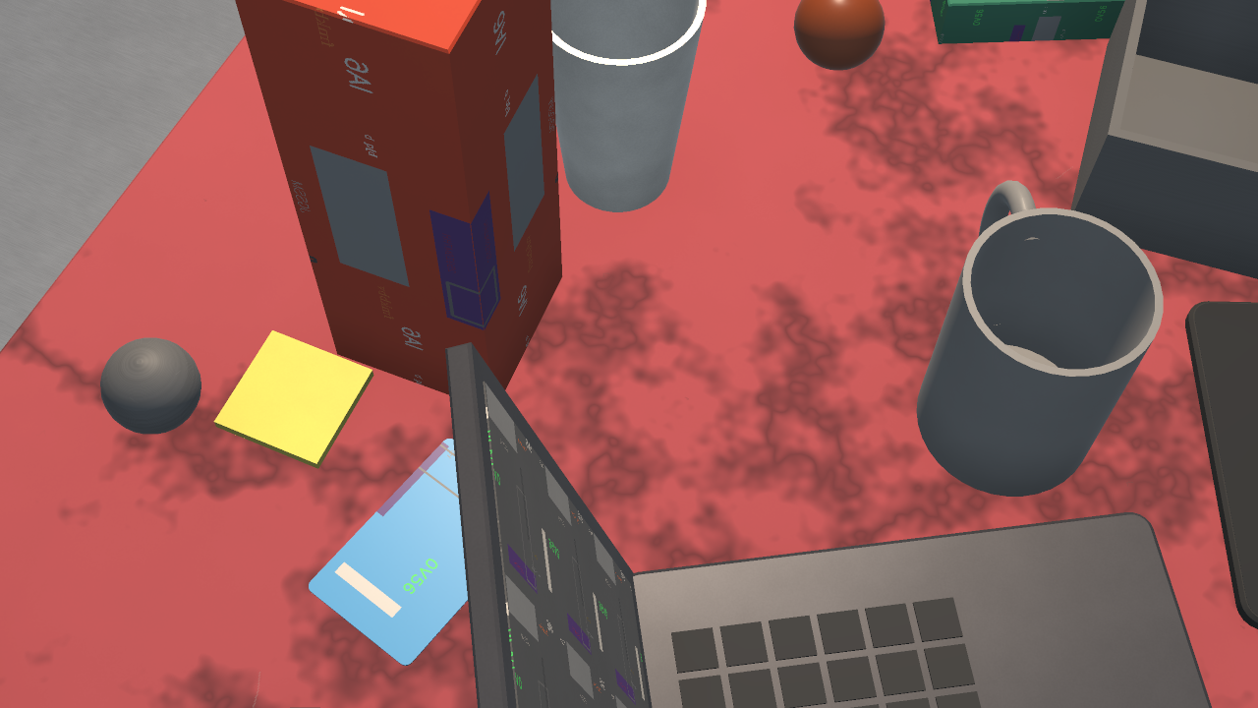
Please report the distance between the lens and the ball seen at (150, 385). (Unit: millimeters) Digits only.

635

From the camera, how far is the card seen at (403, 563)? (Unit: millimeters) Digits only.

637

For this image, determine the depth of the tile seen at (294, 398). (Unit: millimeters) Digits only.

669

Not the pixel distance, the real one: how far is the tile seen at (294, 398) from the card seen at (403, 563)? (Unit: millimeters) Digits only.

89

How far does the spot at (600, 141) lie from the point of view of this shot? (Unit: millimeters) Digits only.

673

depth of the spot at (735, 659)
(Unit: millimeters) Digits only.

606

